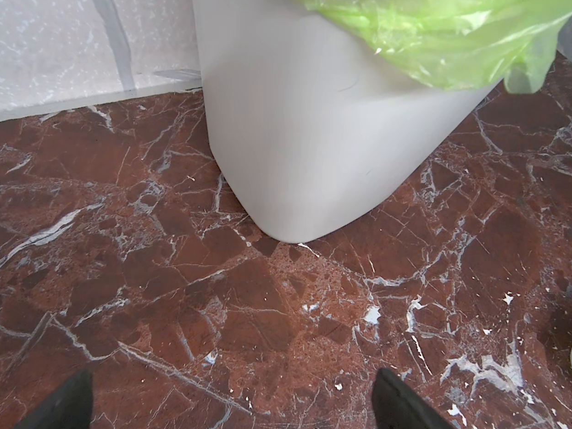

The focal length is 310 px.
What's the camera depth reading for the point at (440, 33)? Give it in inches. 5.1 in
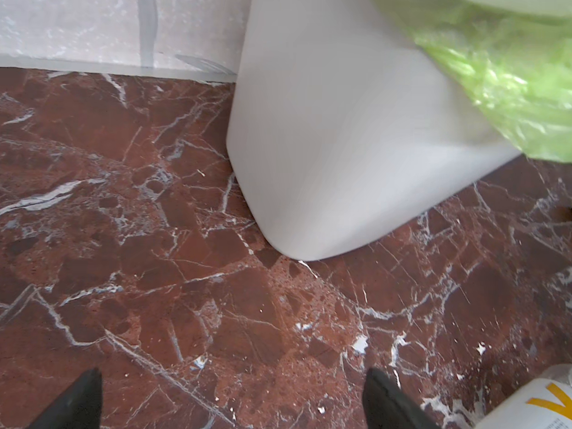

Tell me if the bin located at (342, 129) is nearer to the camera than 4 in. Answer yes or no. No
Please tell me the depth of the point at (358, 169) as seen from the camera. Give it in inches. 8.3 in
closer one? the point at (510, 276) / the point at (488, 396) The point at (488, 396)
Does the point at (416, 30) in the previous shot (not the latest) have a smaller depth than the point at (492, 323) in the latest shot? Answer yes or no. Yes
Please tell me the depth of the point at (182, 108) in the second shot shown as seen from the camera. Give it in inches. 16.1 in
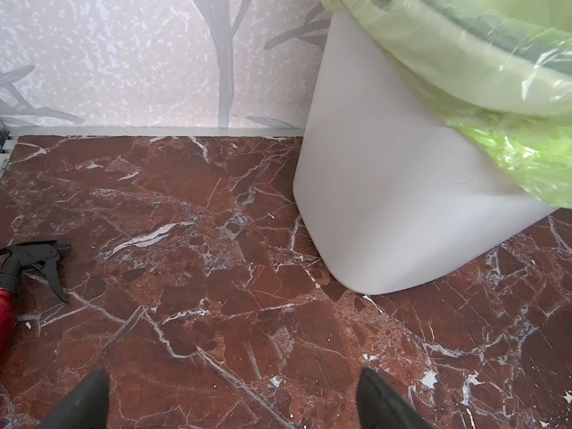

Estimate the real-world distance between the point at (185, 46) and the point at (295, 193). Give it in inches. 10.2 in
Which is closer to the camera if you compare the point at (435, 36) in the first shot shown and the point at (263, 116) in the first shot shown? The point at (435, 36) in the first shot shown
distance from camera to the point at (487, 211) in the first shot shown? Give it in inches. 17.5 in
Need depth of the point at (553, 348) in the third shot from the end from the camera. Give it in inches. 14.6 in
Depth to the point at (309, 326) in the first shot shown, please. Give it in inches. 12.9 in
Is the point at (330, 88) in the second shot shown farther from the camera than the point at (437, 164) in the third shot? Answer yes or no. No
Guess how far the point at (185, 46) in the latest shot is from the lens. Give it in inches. 17.1 in
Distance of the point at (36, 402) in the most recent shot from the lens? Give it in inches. 10.6 in
